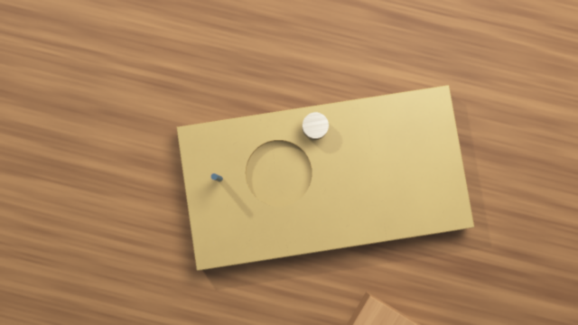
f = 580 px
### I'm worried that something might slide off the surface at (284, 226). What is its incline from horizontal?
About 0°.

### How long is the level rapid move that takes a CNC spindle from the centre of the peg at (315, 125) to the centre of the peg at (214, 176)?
About 80 millimetres.

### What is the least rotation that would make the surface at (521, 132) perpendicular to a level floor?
About 90°.

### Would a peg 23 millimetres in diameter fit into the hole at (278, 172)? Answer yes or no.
Yes.

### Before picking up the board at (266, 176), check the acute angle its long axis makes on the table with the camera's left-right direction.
About 9°.

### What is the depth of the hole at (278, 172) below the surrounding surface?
About 7 millimetres.

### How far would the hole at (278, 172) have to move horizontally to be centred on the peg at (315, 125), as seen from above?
About 43 millimetres.

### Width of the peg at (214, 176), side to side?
About 5 millimetres.

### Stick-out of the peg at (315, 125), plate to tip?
About 14 millimetres.

